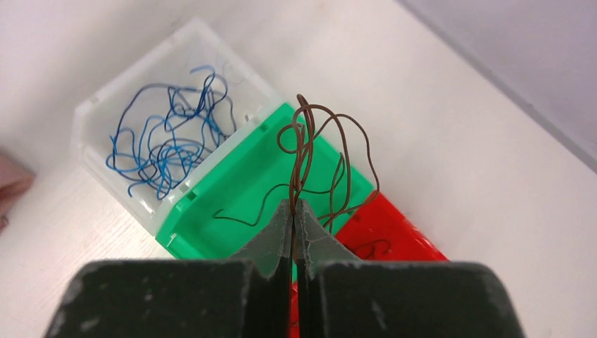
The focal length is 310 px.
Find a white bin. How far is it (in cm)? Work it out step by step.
Position in the image: (193, 48)
Endpoints: (102, 184), (231, 51)
Size in pixels = √((231 − 102)² + (184 − 51)²) = 185 px
True size ≈ 18.1 cm
Distance from the camera = focal length × true size ÷ size in pixels = 310 × 18.1 ÷ 185 = 30.3 cm
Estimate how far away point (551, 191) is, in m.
0.42
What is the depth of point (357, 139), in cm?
38.4
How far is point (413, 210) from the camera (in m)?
0.38
